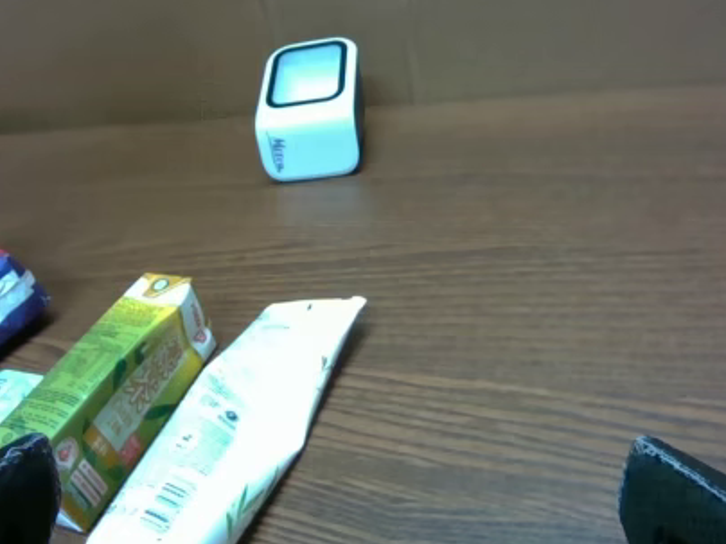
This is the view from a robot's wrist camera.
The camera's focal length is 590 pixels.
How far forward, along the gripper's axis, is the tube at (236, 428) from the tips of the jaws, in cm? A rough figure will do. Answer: 15
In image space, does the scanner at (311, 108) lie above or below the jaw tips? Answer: above
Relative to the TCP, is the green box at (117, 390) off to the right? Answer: no
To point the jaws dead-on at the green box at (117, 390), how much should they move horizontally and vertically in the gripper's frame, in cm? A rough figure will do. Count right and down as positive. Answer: (-11, 12)
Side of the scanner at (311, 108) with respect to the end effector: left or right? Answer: left
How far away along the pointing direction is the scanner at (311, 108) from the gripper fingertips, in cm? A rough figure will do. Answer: 44
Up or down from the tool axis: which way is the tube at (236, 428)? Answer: down
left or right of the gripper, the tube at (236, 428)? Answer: left
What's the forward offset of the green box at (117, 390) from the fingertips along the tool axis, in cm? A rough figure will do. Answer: 17
